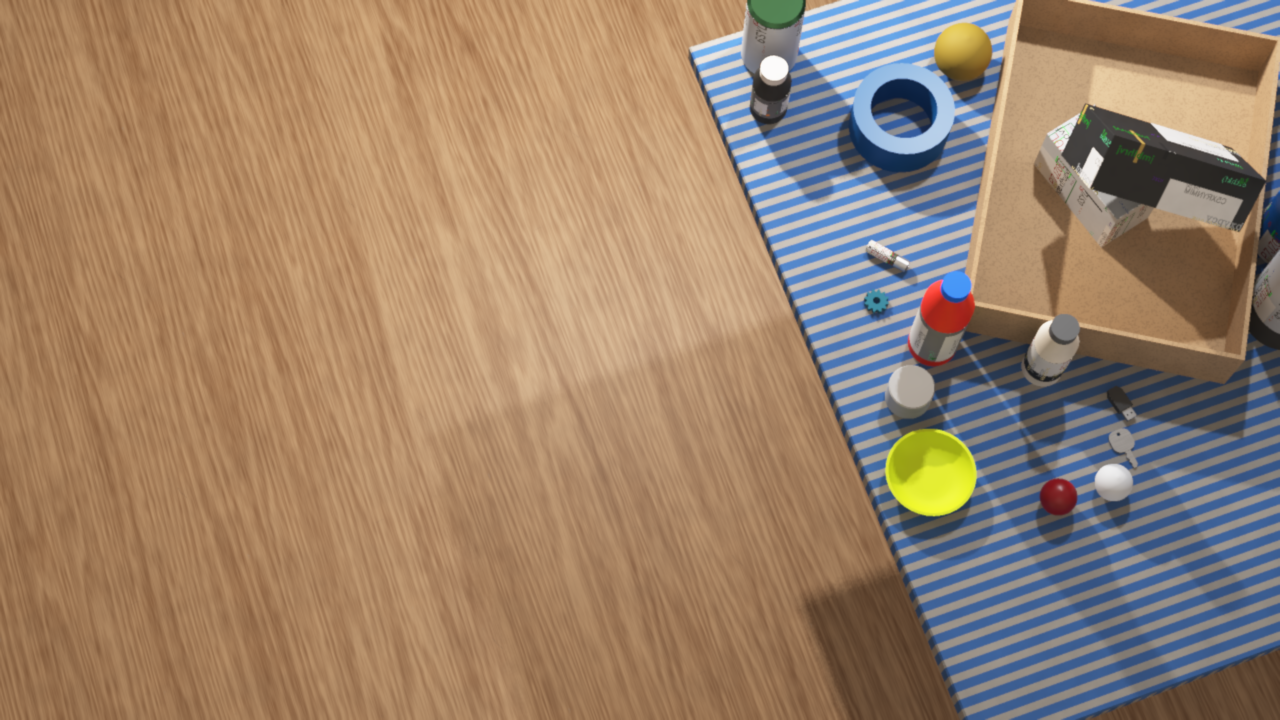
Operator: Give the depth of the cylinder at (909, 391) relative to the camera.
Options: 6.9 ft | 3.4 ft
Robot: 6.9 ft
Operator: Quick check: how far is the ball at (1113, 482) from the cylinder at (909, 391)?
Options: 0.8 ft | 3.2 ft | 1.6 ft
Robot: 0.8 ft
Operator: I'd like the distance from the camera to the bottle at (1051, 350).
Options: 49.2 ft | 25.4 ft | 13.1 ft | 6.8 ft
Robot: 6.8 ft
Operator: What depth does the camera see the ball at (1113, 482) at?
Options: 3.7 ft | 6.8 ft
Robot: 6.8 ft
